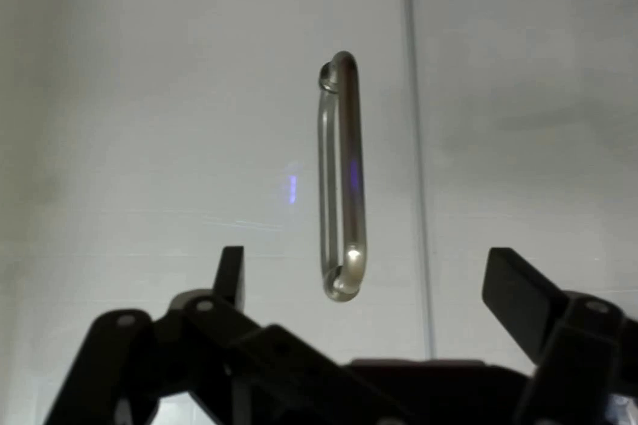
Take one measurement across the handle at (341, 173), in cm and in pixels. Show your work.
Physical size ≈ 22.3 cm
Opposite edges: (338, 53), (345, 300)
Apparent size = √((345 - 338)² + (300 - 53)²) = 247 px
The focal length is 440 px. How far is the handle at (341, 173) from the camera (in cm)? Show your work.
Distance from the camera = focal length × physical size / apparent size = 440 × 22.3 / 247 = 39.7 cm
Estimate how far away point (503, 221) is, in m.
1.08
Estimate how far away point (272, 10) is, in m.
1.06
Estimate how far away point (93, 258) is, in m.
1.03
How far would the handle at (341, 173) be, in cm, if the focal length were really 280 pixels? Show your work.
Distance from the camera = focal length × physical size / apparent size = 280 × 22.3 / 247 = 25.3 cm
